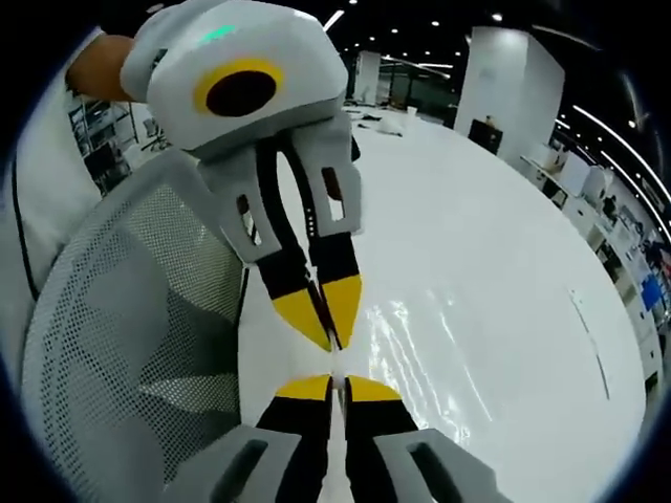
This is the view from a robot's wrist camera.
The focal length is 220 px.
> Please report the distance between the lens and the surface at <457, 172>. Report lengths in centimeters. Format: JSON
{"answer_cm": 55.0}
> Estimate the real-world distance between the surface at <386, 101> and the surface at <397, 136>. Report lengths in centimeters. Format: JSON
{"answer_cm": 435.6}
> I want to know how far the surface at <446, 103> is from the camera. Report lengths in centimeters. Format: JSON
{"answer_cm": 278.8}
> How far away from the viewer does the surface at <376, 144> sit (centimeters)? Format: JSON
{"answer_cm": 61.8}
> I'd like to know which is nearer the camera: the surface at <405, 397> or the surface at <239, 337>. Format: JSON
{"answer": "surface at <405, 397>"}
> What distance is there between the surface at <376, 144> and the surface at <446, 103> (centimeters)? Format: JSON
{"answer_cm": 381.4}
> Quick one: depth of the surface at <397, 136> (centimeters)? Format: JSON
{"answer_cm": 72.9}
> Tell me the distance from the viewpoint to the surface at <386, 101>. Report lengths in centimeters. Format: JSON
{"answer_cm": 370.4}
